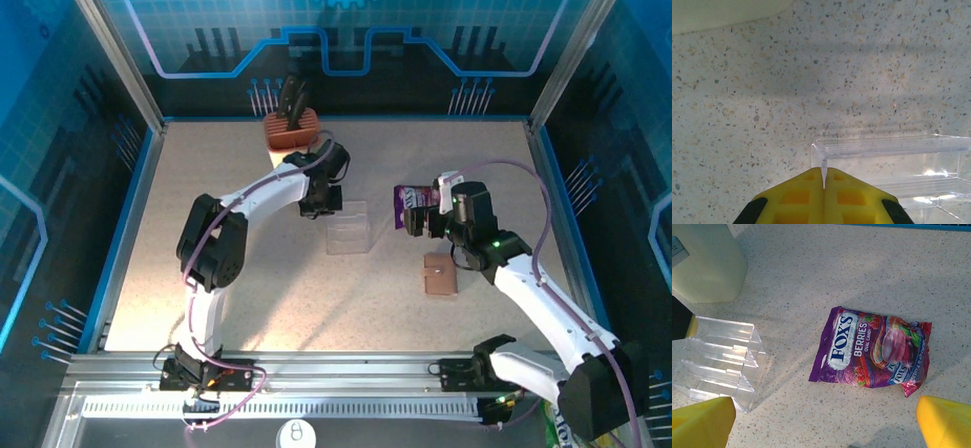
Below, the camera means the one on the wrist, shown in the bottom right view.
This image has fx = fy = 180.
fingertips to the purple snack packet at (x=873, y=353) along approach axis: 14.6 cm
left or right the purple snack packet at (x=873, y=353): Right
